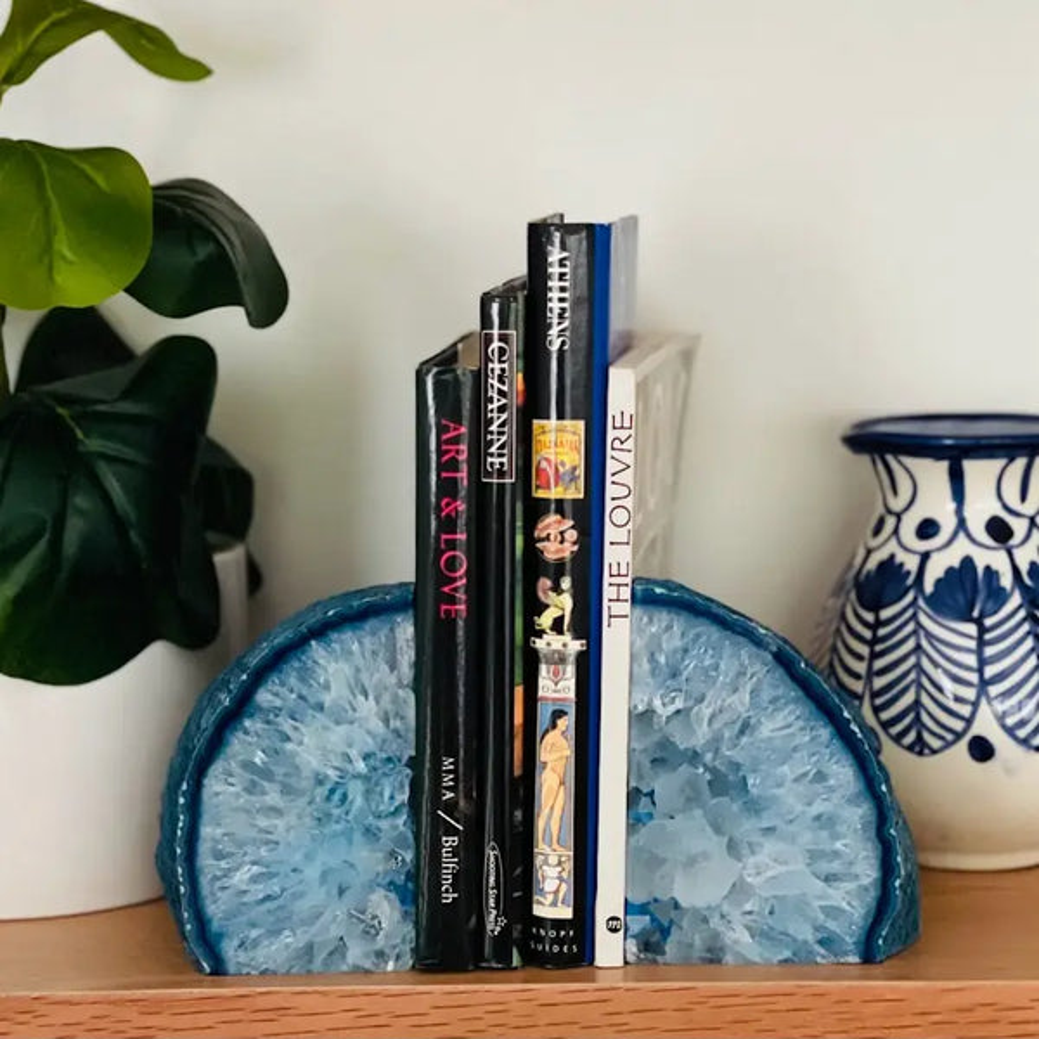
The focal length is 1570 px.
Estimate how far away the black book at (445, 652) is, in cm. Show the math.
Edges: (449, 343), (445, 968)
Actual span ≈ 23.4 cm
Apparent span = √((449 − 445)² + (968 − 343)²) = 625 px
Distance = focal length × actual span ÷ apparent span = 1570 × 23.4 ÷ 625 = 58.8 cm
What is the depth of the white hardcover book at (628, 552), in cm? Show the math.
Edges: (672, 333), (596, 965)
Actual span ≈ 24.1 cm
Apparent span = √((672 − 596)² + (965 − 333)²) = 637 px
Distance = focal length × actual span ÷ apparent span = 1570 × 24.1 ÷ 637 = 59.4 cm
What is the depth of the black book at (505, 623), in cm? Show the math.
Edges: (505, 280), (500, 967)
Actual span ≈ 25.7 cm
Apparent span = √((505 − 500)² + (967 − 280)²) = 687 px
Distance = focal length × actual span ÷ apparent span = 1570 × 25.7 ÷ 687 = 58.7 cm
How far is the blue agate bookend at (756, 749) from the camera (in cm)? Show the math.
Edges: (673, 581), (673, 964)
Actual span ≈ 14.7 cm
Apparent span = 964 − 581 = 383 px
Distance = focal length × actual span ÷ apparent span = 1570 × 14.7 ÷ 383 = 60.3 cm
